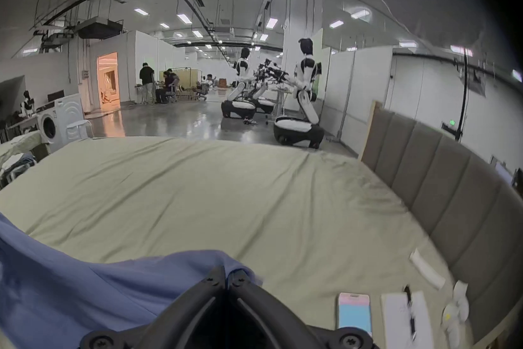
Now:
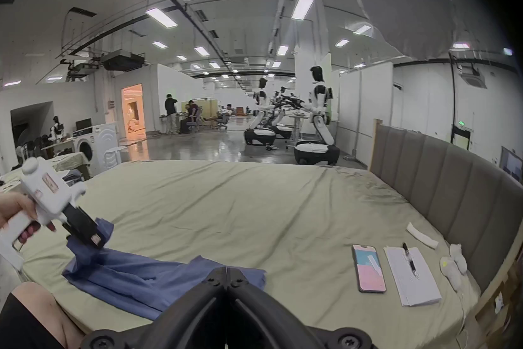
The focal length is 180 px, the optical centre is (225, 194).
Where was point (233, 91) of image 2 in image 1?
[217, 62]
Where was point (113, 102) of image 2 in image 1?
[87, 72]
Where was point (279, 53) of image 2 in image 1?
[268, 27]
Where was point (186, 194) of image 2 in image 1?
[113, 188]
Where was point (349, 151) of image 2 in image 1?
[334, 132]
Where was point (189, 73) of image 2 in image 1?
[170, 42]
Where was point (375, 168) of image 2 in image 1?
[369, 159]
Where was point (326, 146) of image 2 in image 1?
[309, 125]
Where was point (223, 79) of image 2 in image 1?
[206, 49]
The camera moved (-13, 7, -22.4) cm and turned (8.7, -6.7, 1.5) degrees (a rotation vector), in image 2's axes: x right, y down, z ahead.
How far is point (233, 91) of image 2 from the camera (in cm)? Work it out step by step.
In image 1: (217, 62)
Lens distortion: too large to triangulate
Depth by eye ~ 705.2 cm
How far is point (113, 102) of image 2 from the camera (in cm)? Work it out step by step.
In image 1: (87, 72)
Lens distortion: too large to triangulate
Depth by eye ~ 646.8 cm
